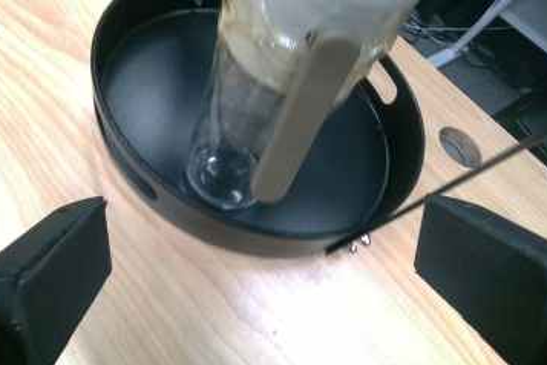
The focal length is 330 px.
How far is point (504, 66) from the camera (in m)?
1.666
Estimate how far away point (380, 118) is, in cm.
30.0
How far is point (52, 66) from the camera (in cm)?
23.8
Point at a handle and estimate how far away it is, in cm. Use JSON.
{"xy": [331, 55], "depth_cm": 10.3}
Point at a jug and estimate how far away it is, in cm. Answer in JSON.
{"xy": [299, 48], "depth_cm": 10.8}
